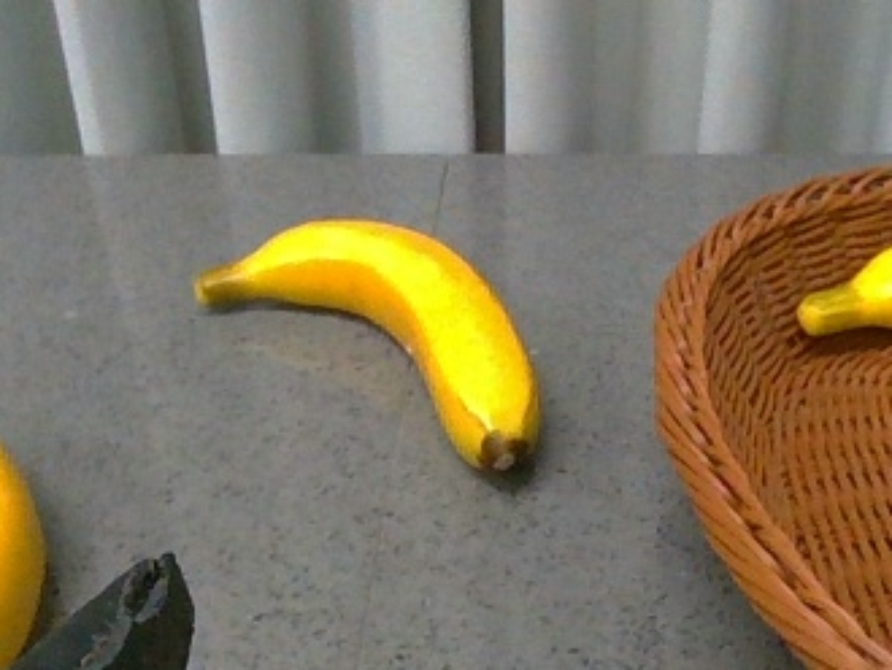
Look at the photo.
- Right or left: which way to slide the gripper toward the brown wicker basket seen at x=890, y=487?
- right
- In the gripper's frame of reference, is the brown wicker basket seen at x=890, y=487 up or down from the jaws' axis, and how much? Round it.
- 14 centimetres down
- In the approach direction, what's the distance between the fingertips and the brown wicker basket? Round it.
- 20 centimetres
